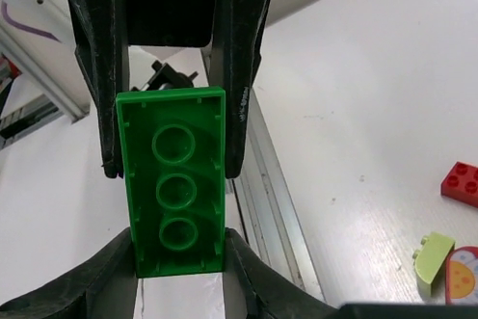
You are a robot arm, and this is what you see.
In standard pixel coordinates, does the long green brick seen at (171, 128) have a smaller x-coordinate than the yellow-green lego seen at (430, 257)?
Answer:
yes
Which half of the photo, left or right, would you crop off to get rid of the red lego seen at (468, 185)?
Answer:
right
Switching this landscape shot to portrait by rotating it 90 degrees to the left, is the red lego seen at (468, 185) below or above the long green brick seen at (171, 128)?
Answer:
above
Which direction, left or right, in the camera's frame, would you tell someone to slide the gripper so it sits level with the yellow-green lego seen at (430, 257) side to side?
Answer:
right
